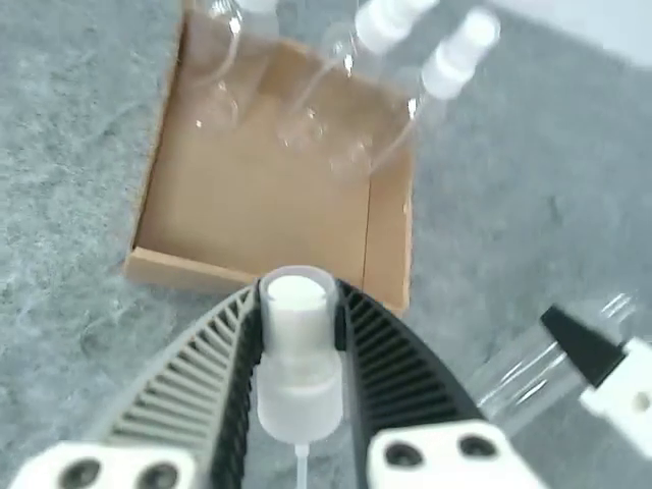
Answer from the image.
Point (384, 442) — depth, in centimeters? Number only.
7.6
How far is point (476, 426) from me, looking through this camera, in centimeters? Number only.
7.9
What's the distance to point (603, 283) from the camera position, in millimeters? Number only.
440
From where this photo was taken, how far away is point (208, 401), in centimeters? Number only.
8.8
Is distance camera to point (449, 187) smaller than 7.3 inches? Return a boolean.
False
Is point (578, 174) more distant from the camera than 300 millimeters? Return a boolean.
True
